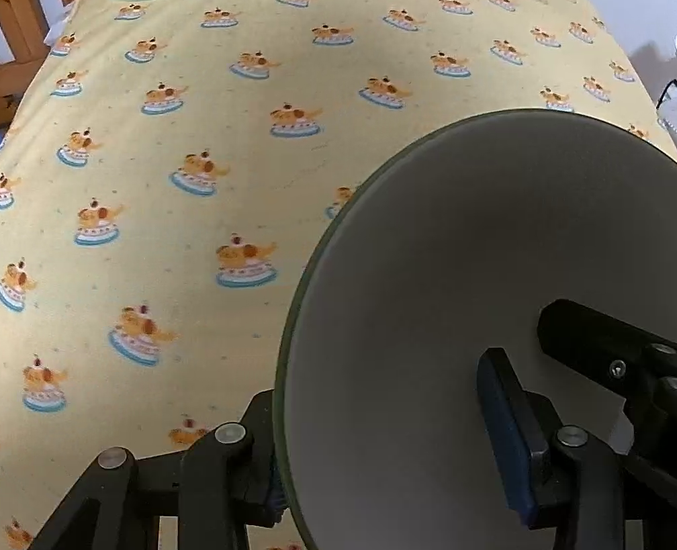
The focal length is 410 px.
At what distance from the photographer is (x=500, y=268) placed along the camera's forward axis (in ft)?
0.370

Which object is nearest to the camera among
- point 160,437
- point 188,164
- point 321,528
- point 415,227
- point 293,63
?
point 321,528

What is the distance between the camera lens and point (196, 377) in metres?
0.230

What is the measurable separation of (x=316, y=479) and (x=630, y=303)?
0.340ft

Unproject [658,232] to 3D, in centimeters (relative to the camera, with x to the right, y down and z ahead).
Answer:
(8.9, -1.1, 9.0)

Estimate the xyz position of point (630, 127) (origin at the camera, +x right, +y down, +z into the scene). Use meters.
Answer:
(0.318, -0.161, 0.350)

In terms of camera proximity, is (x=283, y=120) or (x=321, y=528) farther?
(x=283, y=120)

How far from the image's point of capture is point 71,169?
0.878 feet

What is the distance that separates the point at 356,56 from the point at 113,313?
0.946ft

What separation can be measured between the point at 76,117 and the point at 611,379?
0.390m

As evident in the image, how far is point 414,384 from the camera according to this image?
108 mm

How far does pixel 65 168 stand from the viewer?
0.876 feet

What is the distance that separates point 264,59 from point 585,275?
1.041ft

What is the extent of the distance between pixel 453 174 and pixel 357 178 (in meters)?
0.206

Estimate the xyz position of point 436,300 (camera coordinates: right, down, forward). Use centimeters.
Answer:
(2.6, 0.7, 10.8)

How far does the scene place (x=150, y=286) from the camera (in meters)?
0.246

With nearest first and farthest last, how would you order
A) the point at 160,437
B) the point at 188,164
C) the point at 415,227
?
the point at 415,227, the point at 160,437, the point at 188,164

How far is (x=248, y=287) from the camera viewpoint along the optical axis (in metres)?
0.252

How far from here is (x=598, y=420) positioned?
110mm

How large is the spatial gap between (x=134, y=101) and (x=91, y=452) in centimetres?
26.5

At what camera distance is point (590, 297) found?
0.369ft

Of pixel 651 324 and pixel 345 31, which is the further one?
pixel 345 31

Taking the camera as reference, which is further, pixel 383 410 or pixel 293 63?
pixel 293 63
